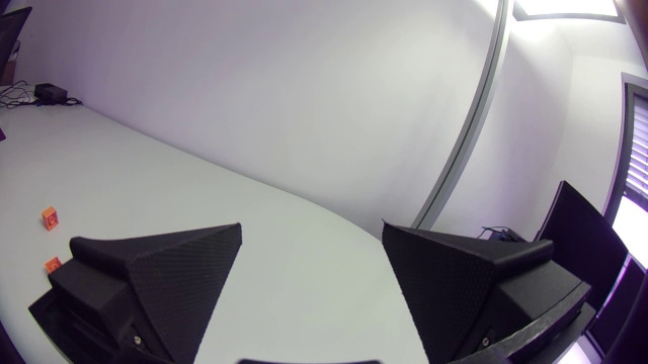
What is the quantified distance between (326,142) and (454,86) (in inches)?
23.91

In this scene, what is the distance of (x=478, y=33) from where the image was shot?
0.733m

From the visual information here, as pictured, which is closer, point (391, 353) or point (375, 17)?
point (391, 353)

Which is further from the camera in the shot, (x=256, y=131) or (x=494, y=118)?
(x=494, y=118)

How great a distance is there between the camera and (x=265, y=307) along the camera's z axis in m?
0.335

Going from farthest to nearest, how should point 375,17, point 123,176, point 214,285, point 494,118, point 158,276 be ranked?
point 494,118 → point 375,17 → point 123,176 → point 214,285 → point 158,276

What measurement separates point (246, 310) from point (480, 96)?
2.780 ft

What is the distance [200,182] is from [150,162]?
0.185m

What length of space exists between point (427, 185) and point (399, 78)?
47.9cm

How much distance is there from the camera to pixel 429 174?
3.023ft

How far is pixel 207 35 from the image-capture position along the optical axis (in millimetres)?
653

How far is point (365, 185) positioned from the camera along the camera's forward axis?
0.901m

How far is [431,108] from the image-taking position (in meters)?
0.830

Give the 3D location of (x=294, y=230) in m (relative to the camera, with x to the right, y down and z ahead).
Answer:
(-0.059, 0.165, 0.623)

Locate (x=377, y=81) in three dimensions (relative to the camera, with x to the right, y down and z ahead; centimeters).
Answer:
(22.4, -32.4, 77.6)

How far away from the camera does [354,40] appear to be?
72.1cm

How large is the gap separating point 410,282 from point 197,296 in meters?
0.080

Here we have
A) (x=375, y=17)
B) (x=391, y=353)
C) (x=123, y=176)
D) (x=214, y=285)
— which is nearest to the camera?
(x=214, y=285)

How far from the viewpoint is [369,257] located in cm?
64.0

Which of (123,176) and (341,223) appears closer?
(123,176)

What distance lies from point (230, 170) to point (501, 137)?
4.223 feet

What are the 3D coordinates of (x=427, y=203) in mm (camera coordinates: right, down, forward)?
(380, 113, 712)

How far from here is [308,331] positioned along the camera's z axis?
31.9 cm
